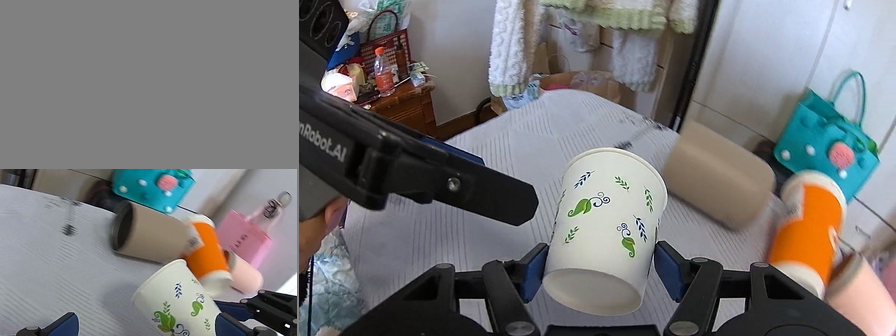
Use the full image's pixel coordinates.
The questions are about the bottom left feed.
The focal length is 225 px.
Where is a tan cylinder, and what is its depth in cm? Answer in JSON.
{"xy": [151, 235], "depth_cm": 30.2}
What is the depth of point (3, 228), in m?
0.241
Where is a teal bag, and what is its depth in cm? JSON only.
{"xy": [154, 180], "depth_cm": 83.1}
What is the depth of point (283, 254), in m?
0.901
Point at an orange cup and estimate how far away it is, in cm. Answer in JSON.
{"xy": [208, 254], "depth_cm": 36.2}
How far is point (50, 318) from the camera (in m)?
0.202
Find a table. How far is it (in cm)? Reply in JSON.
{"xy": [16, 257], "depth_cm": 22.6}
